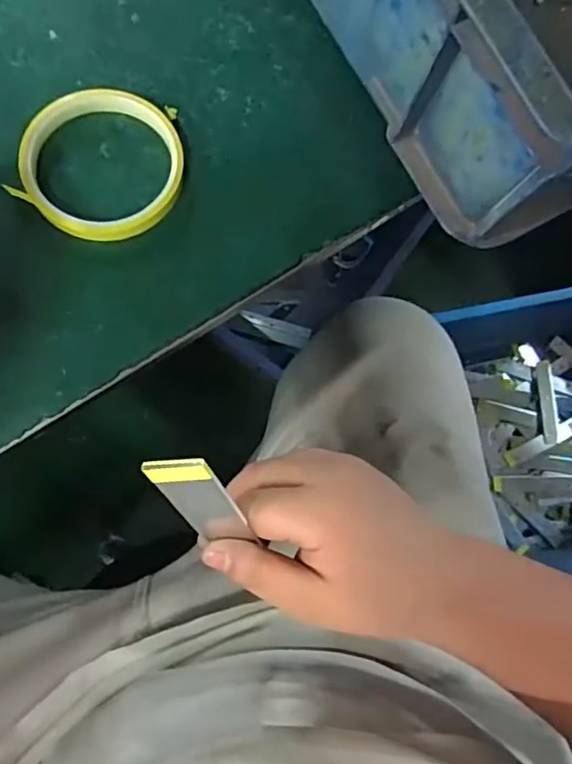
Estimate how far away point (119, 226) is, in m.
0.344
